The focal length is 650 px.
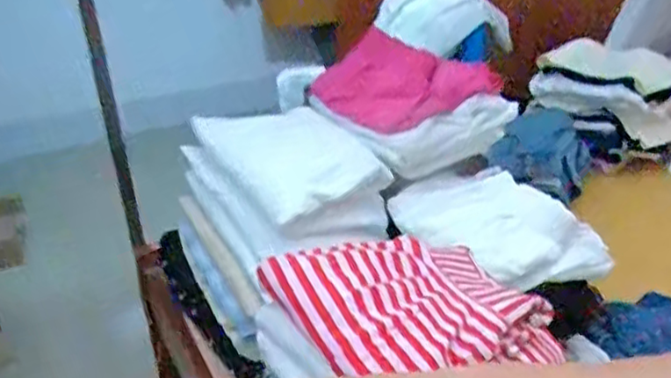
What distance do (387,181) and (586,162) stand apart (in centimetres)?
54.0

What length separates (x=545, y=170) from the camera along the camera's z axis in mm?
1170

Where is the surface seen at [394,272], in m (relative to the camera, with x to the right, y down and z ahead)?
(0.057, 0.081, 0.634)

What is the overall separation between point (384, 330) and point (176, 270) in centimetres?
51.6

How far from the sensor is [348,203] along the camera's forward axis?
811 millimetres

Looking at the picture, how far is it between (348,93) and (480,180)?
23.3 cm

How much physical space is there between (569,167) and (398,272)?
2.187ft

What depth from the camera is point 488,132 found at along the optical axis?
901mm

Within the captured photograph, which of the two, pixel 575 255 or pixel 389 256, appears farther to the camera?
pixel 575 255

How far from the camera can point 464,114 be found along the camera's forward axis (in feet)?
2.850

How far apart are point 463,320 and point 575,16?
1376 millimetres

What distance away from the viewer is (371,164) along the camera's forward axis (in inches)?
31.87

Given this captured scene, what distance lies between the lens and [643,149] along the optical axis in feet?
3.966

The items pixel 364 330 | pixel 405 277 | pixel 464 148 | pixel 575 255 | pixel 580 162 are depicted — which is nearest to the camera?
pixel 364 330

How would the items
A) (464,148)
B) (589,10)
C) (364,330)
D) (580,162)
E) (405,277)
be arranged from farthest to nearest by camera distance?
(589,10) > (580,162) > (464,148) > (405,277) > (364,330)

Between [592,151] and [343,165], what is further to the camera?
[592,151]

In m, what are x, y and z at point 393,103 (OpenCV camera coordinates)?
(0.082, -0.123, 0.938)

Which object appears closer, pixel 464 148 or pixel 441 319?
pixel 441 319

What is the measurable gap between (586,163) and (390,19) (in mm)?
687

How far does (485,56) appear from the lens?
1609 mm

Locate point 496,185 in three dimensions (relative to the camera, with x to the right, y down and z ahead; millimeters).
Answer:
(213, -5, 865)

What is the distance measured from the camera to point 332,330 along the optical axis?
57.2 cm

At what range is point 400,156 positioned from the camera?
2.951ft
